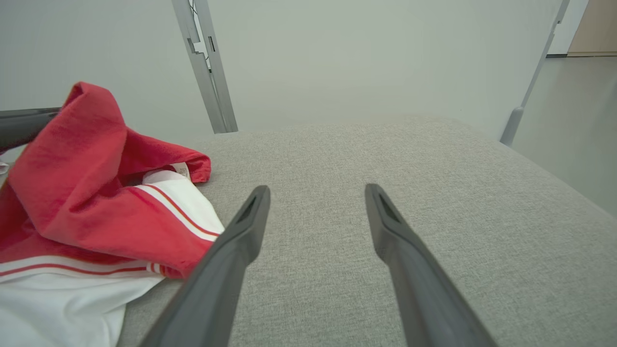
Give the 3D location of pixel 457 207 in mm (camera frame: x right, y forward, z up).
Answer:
(153, 242, -36)

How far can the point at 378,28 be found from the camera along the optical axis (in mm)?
624

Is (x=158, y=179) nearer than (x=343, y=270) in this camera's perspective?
No

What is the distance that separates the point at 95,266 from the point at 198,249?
0.275 feet

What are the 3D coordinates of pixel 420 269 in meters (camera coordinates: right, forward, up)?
(0.032, 0.067, -0.027)

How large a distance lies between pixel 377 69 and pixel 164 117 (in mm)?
636

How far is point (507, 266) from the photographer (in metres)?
0.19

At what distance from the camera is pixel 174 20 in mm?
566

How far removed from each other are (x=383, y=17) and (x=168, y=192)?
0.66 metres

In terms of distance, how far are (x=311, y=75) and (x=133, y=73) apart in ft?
1.57

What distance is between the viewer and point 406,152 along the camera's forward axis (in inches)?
13.20

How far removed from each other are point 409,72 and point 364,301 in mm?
703

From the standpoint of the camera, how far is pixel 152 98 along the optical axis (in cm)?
65.9

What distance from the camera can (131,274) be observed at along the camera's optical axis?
186 millimetres

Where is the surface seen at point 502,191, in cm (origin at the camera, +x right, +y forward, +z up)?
(21.9, 26.3, -2.1)

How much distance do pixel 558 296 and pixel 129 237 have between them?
318mm

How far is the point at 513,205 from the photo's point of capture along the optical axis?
9.67 inches

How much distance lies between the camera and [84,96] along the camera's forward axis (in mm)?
189

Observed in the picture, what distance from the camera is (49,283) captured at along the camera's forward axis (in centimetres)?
16.0

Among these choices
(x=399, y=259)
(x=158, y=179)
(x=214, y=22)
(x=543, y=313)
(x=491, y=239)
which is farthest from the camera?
(x=214, y=22)

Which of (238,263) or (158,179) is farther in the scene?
(158,179)

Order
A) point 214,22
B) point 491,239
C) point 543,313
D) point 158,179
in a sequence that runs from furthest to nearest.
point 214,22, point 158,179, point 491,239, point 543,313

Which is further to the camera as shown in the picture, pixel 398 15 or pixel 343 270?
pixel 398 15
